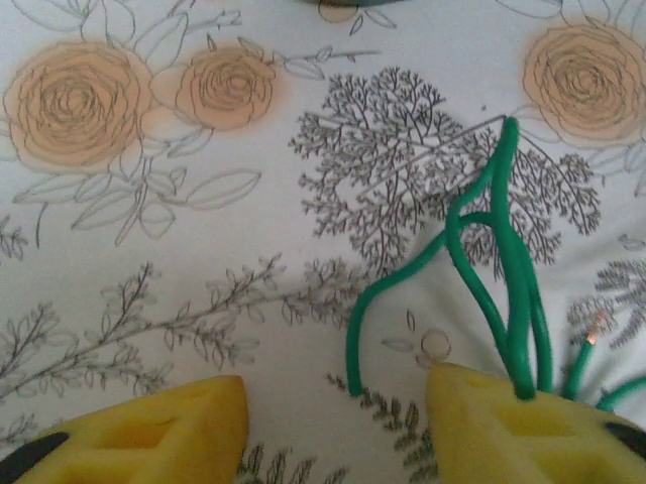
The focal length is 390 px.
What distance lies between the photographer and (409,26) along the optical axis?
0.383 ft

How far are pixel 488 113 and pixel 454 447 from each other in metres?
0.088

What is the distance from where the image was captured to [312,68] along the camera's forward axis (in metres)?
0.113

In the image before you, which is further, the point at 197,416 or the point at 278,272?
the point at 278,272

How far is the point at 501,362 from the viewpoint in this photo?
0.320ft

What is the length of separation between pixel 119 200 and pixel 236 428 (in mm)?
65

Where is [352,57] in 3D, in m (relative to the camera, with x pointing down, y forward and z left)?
(-0.054, 0.114, -0.008)

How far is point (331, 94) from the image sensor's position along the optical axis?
0.365 ft

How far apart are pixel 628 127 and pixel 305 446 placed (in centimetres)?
12.5

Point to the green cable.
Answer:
(515, 264)

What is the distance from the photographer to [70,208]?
102 mm

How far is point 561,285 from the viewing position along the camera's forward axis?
0.102 meters

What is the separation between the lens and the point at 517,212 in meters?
0.106

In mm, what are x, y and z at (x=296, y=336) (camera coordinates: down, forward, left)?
(23, 97, 7)

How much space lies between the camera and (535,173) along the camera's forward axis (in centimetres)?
10.8

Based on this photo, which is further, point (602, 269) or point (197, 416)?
point (602, 269)

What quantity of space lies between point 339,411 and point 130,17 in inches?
4.90
